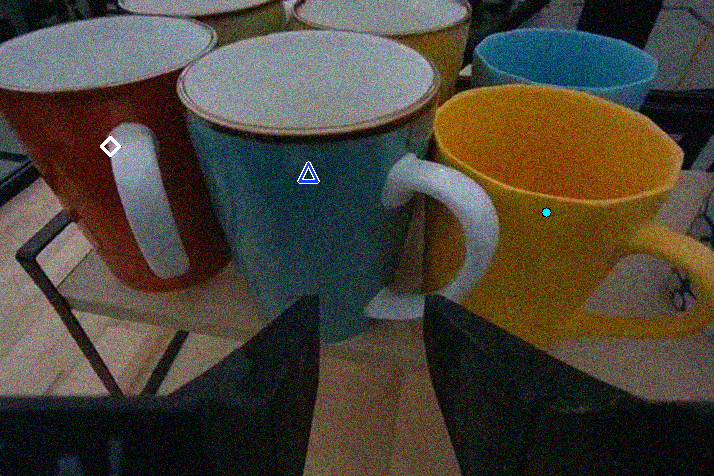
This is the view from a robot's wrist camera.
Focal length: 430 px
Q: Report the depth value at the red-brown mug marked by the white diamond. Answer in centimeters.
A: 15.1 cm
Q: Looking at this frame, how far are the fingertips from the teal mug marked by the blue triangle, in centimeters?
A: 5.0 cm
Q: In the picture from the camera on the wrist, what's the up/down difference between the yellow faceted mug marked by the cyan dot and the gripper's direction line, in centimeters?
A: up by 1.9 cm
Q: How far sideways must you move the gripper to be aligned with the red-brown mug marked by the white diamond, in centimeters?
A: left by 9.1 cm
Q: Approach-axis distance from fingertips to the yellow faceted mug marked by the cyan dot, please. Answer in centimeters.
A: 3.0 cm
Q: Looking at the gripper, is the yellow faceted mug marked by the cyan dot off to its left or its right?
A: right
